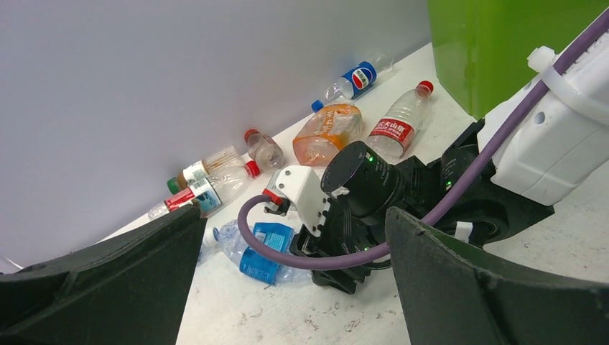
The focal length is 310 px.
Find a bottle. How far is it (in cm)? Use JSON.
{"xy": [388, 140], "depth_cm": 53.5}
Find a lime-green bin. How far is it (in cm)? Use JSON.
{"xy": [487, 31], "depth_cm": 43.6}
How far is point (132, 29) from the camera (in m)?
0.534
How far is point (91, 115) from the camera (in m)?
0.569
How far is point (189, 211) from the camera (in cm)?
13.2
